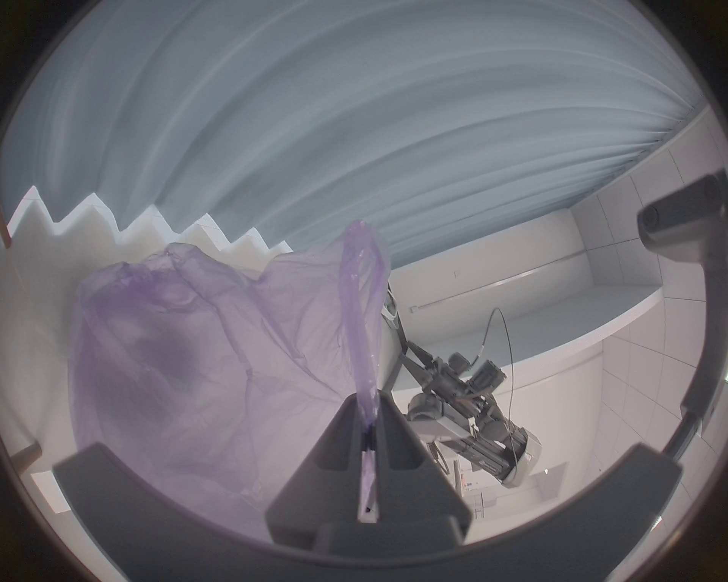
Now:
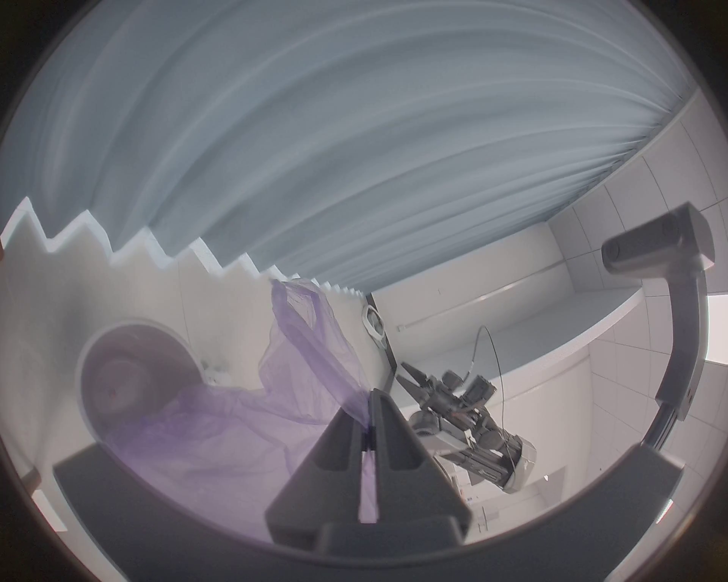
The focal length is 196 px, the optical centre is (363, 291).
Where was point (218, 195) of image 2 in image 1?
[221, 167]
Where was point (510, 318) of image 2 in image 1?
[526, 306]
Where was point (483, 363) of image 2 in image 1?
[493, 348]
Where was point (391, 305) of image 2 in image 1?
[406, 285]
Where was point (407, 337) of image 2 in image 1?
[419, 319]
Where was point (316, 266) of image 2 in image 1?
[327, 242]
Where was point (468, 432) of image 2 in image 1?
[471, 420]
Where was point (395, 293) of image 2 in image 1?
[410, 274]
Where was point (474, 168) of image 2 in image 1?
[495, 142]
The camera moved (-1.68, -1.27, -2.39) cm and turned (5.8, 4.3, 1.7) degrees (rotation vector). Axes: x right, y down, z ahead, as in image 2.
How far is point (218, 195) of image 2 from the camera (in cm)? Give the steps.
In image 1: (221, 167)
Lens distortion: too large to triangulate
Depth ≈ 33.4 cm
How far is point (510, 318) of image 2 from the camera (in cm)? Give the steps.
In image 1: (526, 306)
Lens distortion: too large to triangulate
Depth ≈ 216.4 cm
